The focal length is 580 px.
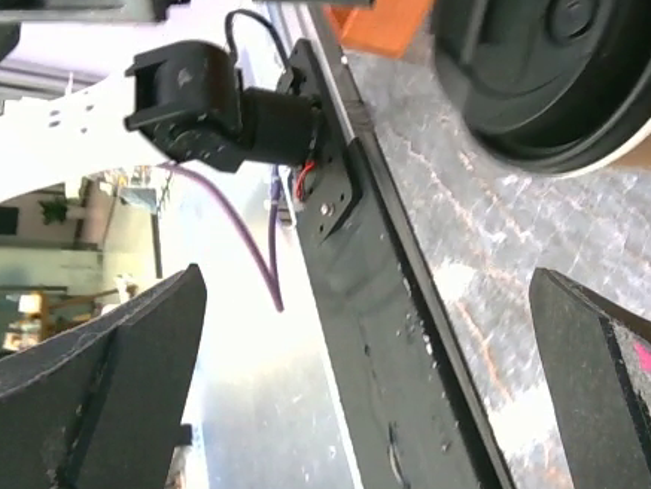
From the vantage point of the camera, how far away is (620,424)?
0.315ft

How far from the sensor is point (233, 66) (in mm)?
454

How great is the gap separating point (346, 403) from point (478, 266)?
6.78 inches

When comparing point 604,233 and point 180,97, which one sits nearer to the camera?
point 604,233

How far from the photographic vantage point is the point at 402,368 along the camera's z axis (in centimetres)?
38.3

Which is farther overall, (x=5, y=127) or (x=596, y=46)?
(x=5, y=127)

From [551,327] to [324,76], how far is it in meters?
0.41

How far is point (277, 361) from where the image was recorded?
1.836 feet

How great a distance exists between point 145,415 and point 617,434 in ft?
0.28

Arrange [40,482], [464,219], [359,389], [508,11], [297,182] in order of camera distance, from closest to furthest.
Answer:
[40,482]
[508,11]
[464,219]
[359,389]
[297,182]

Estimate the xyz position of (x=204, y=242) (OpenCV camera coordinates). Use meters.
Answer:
(-0.160, -0.004, 0.797)

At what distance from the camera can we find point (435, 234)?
1.187ft

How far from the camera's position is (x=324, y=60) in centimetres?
51.2

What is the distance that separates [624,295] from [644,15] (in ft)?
0.48

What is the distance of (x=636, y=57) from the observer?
0.442 ft

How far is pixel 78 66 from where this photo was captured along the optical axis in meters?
0.75

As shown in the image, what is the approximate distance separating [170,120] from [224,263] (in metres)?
0.33

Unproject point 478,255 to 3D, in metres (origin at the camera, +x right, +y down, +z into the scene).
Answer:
(0.087, 0.006, 0.325)

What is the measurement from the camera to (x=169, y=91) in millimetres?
420

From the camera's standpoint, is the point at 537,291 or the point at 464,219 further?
the point at 464,219

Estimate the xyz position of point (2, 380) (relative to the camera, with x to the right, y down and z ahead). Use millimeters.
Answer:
(-45, 19, 86)

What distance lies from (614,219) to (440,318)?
5.37 inches

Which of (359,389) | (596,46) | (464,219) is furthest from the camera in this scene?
(359,389)
